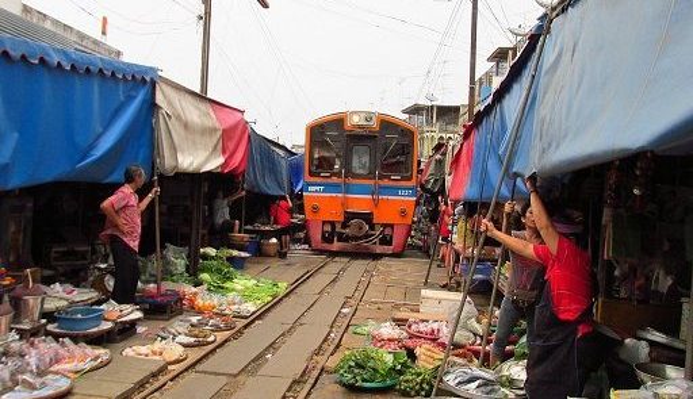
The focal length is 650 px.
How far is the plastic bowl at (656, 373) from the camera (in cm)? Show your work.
Opposite edges: (636, 375), (683, 368)
Physical span ≈ 29.0 cm
Apparent span = √((683 − 636)² + (375 − 368)²) = 48 px
Depth = focal length × physical span / apparent span = 650 × 29.0 / 48 = 392.7 cm
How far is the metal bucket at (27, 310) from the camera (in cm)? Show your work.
Opposite edges: (14, 310), (42, 310)
Physical span ≈ 26.4 cm
Apparent span = 42 − 14 = 28 px
Depth = focal length × physical span / apparent span = 650 × 26.4 / 28 = 612.9 cm
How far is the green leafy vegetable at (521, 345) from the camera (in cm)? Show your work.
Opposite edges: (523, 335), (522, 359)
Physical span ≈ 22.5 cm
Apparent span = √((523 − 522)² + (359 − 335)²) = 24 px
Depth = focal length × physical span / apparent span = 650 × 22.5 / 24 = 609.4 cm
